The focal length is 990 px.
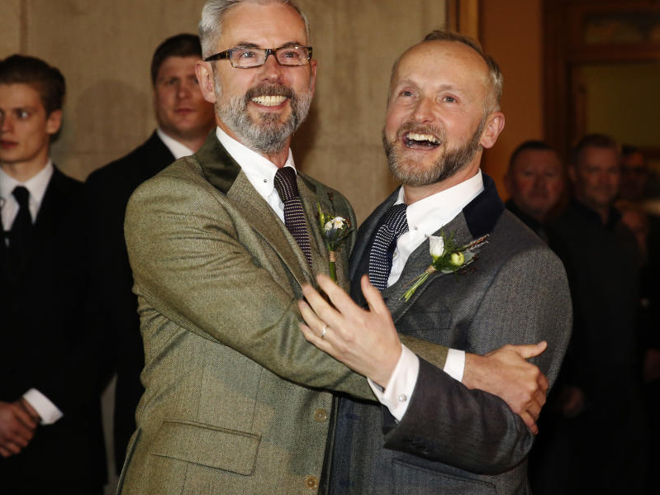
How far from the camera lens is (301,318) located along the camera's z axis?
2.18 meters

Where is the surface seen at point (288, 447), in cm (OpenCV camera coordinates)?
(-9, 46, 228)

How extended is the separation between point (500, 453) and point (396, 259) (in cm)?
62

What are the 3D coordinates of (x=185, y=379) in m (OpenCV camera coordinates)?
(-0.34, 0.31, 2.31)

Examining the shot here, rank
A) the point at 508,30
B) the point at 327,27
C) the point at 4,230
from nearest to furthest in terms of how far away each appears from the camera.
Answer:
the point at 4,230, the point at 327,27, the point at 508,30

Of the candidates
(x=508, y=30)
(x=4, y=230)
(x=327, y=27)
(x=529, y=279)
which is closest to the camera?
(x=529, y=279)

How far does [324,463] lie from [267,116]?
0.88m

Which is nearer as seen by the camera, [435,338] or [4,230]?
[435,338]

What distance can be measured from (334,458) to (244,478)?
293 mm

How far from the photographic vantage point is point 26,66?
4056mm

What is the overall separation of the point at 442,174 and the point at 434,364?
62 centimetres

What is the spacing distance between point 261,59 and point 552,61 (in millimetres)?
7239

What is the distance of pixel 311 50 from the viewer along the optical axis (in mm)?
2691

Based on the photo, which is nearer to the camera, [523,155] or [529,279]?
[529,279]

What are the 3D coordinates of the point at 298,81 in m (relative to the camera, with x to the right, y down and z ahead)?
(-0.08, -0.44, 2.63)

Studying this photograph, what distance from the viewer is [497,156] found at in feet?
31.1

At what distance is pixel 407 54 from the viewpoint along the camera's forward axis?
266 cm

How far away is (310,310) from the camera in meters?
2.08

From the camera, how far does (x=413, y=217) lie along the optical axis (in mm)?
2622

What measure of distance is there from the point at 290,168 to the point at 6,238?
68.4 inches

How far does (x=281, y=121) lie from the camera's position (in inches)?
101

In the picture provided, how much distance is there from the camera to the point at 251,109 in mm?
2558
